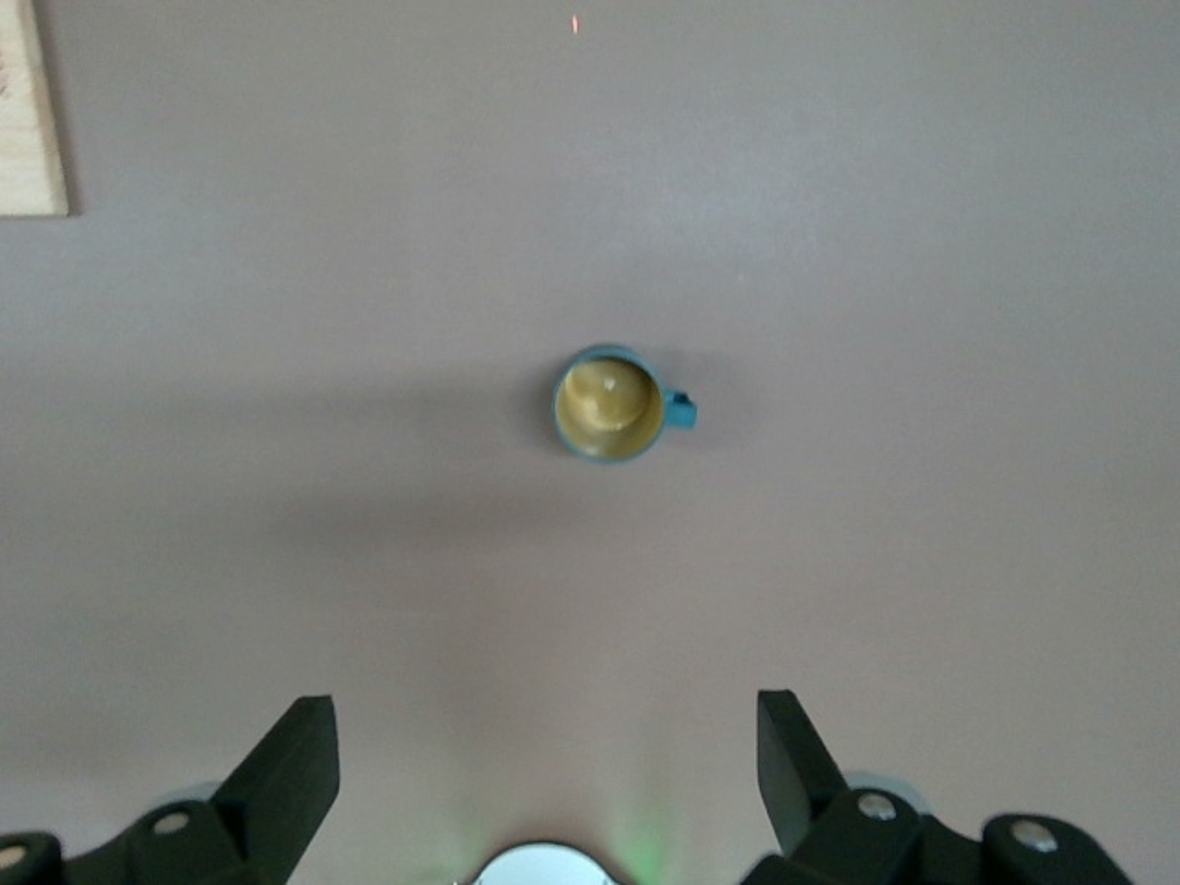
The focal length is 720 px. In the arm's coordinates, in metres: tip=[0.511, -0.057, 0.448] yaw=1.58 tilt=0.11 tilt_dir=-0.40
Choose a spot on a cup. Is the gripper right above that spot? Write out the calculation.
Cup: pixel (613, 404)
Where the gripper would land: (598, 403)
Offset right in the image ≈ 0.012 m
Offset up in the image ≈ -0.001 m
Image right, in the arm's axes = (cos(yaw), sin(yaw)) = (cos(1.58), sin(1.58)) = (-0.009, 1.000)
Image up, in the arm's axes = (-sin(yaw), cos(yaw)) = (-1.000, -0.009)
Move = offset right · image right + offset up · image up = 0.012 · (-0.009, 1.000) + (-0.001) · (-1.000, -0.009) = (0.001, 0.012) m
Goal = tip + move = (0.511, -0.057) + (0.001, 0.012) = (0.512, -0.045) m
Distance to move = √(0.001² + 0.012²) = 0.012 m
Lined up (within 0.02 m)? 0.012 < 0.02, so yes
